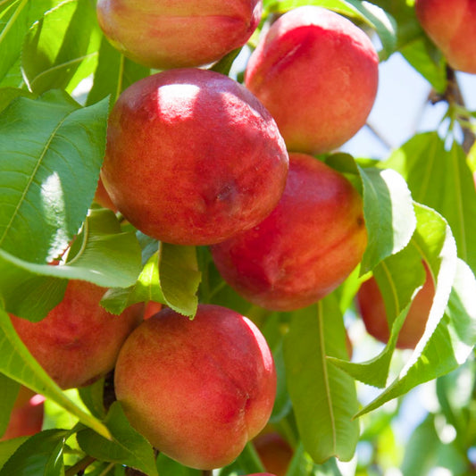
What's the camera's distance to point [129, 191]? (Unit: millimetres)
482mm.
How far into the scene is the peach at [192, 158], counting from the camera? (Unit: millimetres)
472mm.
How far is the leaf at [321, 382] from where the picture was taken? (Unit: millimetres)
597mm.
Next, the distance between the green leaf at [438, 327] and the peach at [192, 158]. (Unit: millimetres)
116mm.
